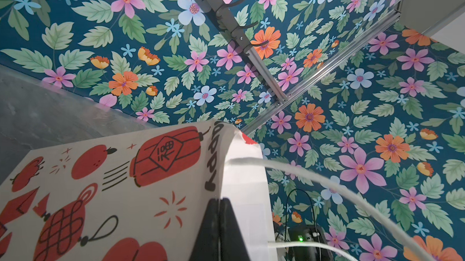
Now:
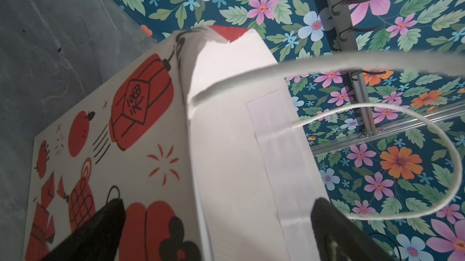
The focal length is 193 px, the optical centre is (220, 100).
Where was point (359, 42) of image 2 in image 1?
[241, 19]
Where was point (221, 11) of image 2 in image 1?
[75, 10]
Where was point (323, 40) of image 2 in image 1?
[207, 22]
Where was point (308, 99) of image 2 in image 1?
[219, 85]
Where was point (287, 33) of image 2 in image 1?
[168, 22]
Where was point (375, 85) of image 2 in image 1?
[270, 56]
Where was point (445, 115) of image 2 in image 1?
[330, 67]
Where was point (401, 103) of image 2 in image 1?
[296, 66]
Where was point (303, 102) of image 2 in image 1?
[215, 89]
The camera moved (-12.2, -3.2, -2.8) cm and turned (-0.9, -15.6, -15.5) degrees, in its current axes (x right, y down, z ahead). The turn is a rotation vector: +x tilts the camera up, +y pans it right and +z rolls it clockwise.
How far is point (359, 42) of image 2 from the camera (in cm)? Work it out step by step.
Same point in image 1: (241, 19)
Lens distortion: small, but non-square pixels can throw off triangulation
Depth ≈ 52.1 cm
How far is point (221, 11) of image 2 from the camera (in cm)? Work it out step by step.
Same point in image 1: (75, 10)
Lens distortion: small, but non-square pixels can throw off triangulation
Depth ≈ 46.3 cm
